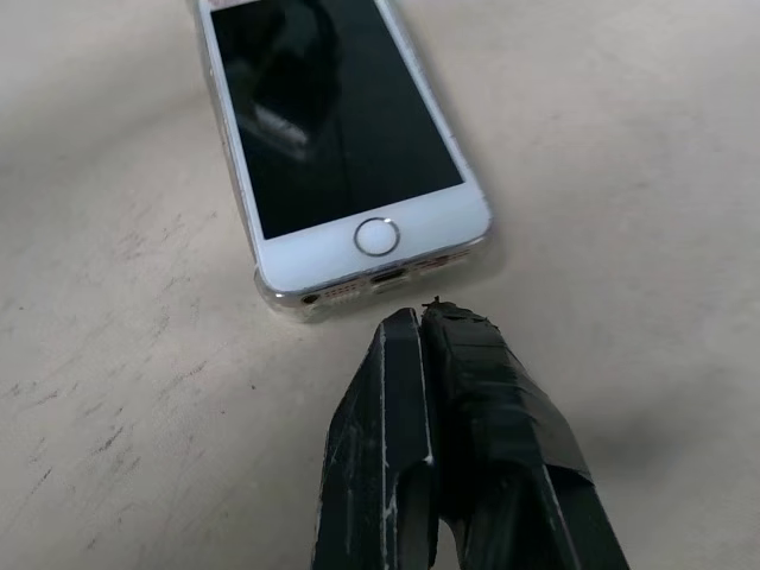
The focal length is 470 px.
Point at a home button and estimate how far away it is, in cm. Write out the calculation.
Position in the image: (378, 236)
Edges: (354, 236), (399, 236)
Size in the image = 399 - 354 = 45 px
True size ≈ 1.0 cm
Distance = focal length * true size / size in the image = 470 * 1.0 / 45 = 10.4 cm
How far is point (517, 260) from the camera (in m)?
0.12
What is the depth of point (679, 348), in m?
0.11
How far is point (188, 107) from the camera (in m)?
0.14
